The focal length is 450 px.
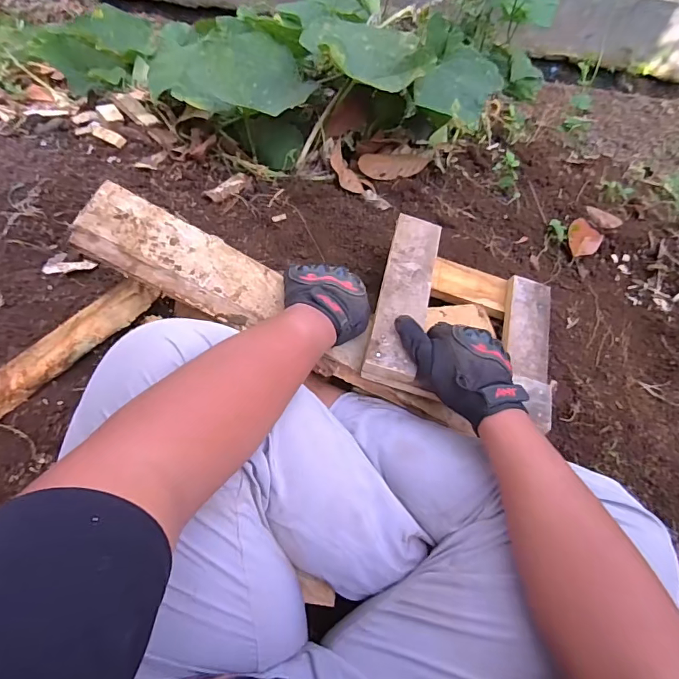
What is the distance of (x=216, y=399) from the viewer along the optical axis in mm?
326

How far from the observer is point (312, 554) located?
45.2cm

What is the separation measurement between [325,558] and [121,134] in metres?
0.82

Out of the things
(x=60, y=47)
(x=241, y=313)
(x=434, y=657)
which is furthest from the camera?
(x=60, y=47)

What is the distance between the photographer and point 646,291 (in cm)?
91.7

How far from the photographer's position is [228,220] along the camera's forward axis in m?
0.74

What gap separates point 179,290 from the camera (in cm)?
53.3

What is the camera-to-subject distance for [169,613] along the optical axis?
1.224 feet

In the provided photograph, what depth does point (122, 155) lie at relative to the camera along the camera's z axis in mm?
832

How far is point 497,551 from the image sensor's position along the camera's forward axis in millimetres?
418

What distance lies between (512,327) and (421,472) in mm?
261

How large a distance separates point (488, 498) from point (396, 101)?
70.5 centimetres

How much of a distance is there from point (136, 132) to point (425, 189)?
54.6cm

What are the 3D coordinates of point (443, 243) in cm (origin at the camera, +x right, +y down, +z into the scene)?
(18.0, -16.4, 75.7)

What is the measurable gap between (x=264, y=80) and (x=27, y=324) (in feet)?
1.77

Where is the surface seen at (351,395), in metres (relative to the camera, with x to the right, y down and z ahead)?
(0.018, 0.072, 0.582)

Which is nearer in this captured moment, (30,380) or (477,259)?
(30,380)

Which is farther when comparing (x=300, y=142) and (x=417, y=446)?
(x=300, y=142)

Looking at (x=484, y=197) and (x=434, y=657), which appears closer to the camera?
(x=434, y=657)

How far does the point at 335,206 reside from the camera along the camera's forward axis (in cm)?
76.0

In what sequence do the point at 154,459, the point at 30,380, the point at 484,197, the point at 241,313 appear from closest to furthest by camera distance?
the point at 154,459 → the point at 241,313 → the point at 30,380 → the point at 484,197

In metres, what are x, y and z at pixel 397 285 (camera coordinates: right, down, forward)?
(0.077, -0.069, 0.576)

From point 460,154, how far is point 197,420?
2.721ft
